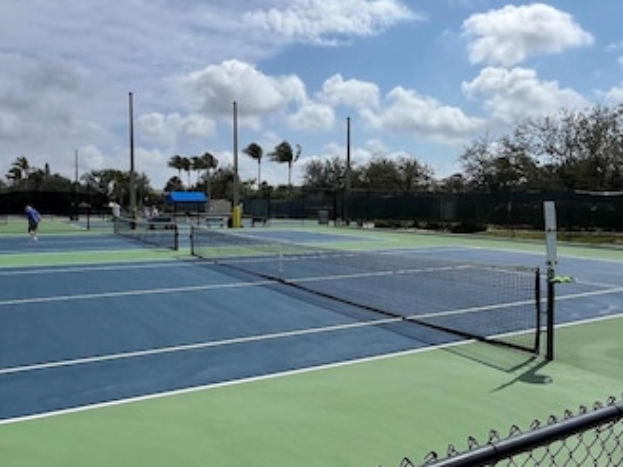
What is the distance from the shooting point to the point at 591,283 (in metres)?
15.0

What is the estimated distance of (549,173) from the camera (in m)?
49.0

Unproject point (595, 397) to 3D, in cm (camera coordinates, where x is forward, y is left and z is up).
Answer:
(657, -292, -171)

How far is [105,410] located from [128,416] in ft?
0.95

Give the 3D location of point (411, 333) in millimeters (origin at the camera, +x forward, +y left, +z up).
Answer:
(9424, -1489, -1526)

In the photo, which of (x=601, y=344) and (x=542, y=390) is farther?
(x=601, y=344)

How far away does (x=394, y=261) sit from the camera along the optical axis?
19347mm

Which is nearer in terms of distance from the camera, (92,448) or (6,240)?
(92,448)

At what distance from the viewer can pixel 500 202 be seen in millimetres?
35683

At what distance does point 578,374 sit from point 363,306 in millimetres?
4552

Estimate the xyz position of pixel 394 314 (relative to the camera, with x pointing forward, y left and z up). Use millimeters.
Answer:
(10765, -1408, -1415)

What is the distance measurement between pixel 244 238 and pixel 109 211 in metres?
33.6

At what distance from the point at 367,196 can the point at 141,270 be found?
103 feet

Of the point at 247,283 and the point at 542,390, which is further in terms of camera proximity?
the point at 247,283

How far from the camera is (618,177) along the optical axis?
145 ft

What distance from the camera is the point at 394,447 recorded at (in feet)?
17.0

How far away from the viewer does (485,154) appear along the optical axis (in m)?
55.1

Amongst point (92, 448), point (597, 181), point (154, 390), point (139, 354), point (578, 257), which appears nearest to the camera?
point (92, 448)

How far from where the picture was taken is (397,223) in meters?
42.7

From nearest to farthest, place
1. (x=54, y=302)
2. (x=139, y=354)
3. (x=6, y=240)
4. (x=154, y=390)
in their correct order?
(x=154, y=390)
(x=139, y=354)
(x=54, y=302)
(x=6, y=240)

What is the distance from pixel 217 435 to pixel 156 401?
112cm

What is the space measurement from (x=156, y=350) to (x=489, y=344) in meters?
4.64

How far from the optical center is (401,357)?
7958 millimetres
